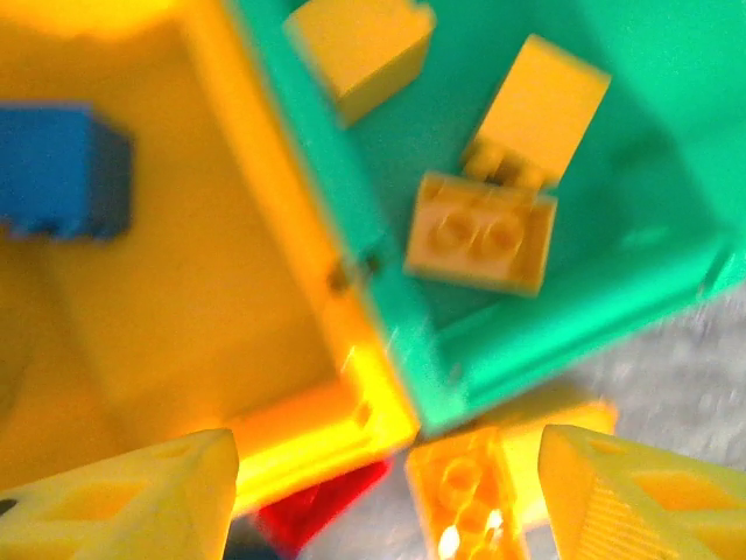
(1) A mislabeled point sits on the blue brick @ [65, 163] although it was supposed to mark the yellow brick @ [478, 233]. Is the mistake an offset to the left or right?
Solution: left
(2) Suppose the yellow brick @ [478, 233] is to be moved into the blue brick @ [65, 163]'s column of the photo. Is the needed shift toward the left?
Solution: yes
